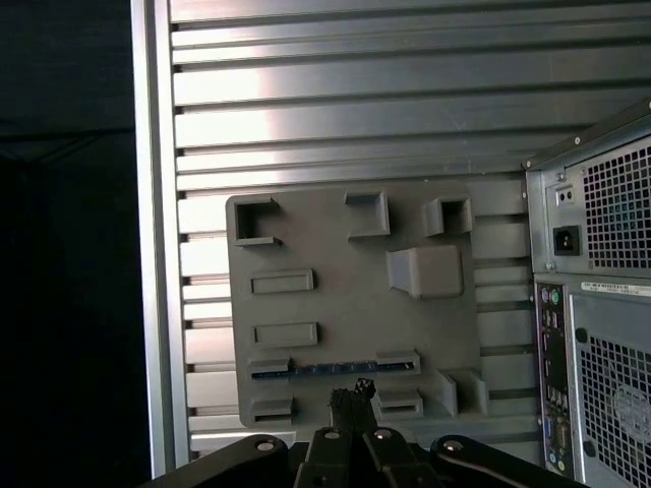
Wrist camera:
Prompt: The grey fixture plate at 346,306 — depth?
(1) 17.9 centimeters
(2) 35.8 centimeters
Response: (2) 35.8 centimeters

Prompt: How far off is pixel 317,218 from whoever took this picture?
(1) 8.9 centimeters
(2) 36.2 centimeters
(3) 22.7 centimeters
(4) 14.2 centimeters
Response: (2) 36.2 centimeters

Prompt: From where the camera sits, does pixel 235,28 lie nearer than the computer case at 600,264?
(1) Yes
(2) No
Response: (2) No

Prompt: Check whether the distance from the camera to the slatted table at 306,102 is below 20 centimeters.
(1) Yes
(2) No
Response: (2) No

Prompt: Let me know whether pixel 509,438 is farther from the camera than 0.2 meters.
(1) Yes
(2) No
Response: (1) Yes

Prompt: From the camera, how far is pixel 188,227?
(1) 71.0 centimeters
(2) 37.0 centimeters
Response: (2) 37.0 centimeters

